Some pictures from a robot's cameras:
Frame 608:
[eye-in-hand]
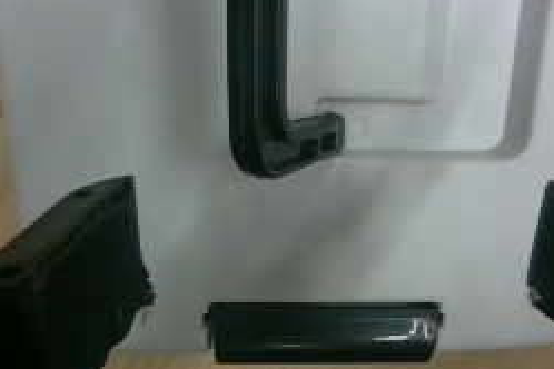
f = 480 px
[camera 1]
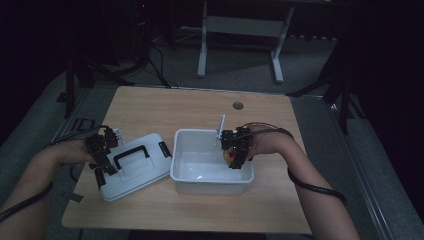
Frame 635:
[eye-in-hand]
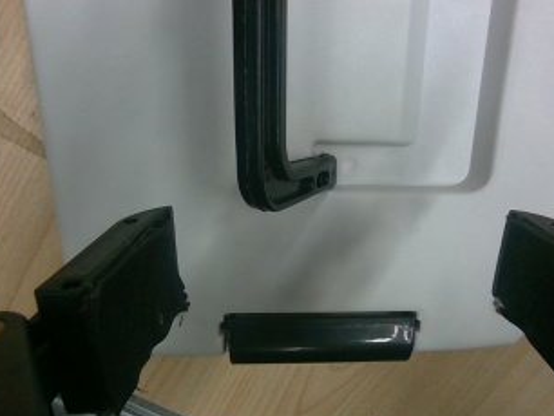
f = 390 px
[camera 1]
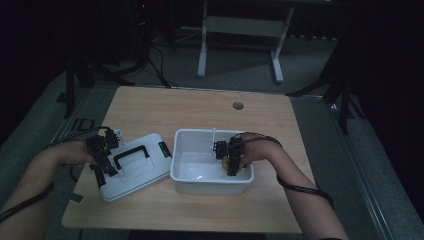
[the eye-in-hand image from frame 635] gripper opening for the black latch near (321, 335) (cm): 1.8
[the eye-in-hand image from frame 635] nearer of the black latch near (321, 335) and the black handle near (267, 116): black handle
